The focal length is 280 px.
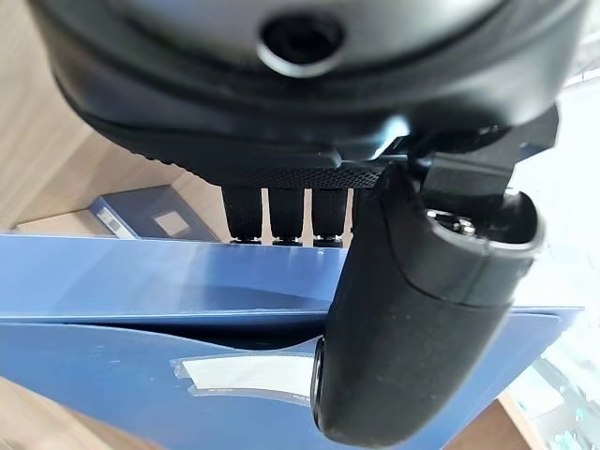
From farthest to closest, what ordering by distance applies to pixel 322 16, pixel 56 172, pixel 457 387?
1. pixel 56 172
2. pixel 457 387
3. pixel 322 16

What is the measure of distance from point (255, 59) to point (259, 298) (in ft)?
0.25

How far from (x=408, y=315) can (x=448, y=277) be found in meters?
0.01

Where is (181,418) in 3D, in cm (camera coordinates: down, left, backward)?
(9.2, 6.7, -14.4)

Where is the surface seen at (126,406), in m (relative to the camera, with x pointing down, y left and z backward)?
(0.080, 0.088, -0.133)

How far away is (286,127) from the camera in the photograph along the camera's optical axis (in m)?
0.06

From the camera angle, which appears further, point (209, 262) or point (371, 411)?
point (209, 262)

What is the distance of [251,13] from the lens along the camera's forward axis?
4.0 cm

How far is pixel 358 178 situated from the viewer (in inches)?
3.80

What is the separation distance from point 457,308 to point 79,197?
0.58m

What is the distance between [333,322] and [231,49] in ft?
0.22

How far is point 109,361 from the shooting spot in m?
0.11

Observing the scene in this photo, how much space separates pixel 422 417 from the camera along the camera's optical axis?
0.255 ft

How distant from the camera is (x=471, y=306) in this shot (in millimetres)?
56

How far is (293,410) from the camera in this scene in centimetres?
14.3

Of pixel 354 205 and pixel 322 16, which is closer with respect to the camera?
pixel 322 16

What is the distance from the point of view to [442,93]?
49 millimetres

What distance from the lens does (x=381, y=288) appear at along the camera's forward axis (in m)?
0.06

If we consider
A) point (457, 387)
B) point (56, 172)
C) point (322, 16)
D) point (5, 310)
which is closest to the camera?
point (322, 16)

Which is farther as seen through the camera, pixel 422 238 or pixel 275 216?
pixel 275 216

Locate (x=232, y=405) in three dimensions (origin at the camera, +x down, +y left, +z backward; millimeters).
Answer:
(81, 39, -137)

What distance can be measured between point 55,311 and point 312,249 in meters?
0.10

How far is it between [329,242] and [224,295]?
6.4 centimetres
